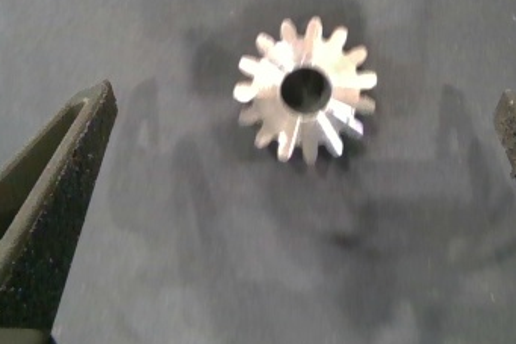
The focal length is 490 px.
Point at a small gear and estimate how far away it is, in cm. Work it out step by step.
Location: (307, 88)
Edges: (301, 147), (308, 21)
Apparent size = √((308 - 301)² + (147 - 21)²) = 126 px
Actual size ≈ 3.8 cm
Depth = focal length · actual size / apparent size = 490 · 3.8 / 126 = 14.8 cm
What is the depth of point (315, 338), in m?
0.19
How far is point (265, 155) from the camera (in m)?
0.17
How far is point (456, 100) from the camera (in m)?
0.17
